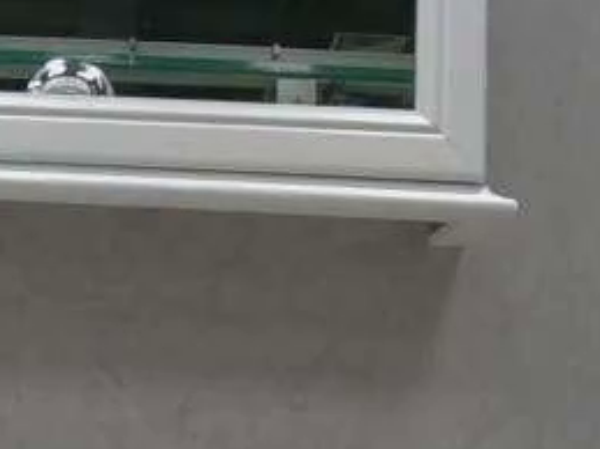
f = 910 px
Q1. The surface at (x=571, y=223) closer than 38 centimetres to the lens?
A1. No.

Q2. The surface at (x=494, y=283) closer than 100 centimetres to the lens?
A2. Yes.

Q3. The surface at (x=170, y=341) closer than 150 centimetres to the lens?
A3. Yes.

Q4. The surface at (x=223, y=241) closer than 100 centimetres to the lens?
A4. Yes.

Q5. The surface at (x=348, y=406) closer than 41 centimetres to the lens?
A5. No.

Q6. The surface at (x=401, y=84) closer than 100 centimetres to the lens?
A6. Yes.

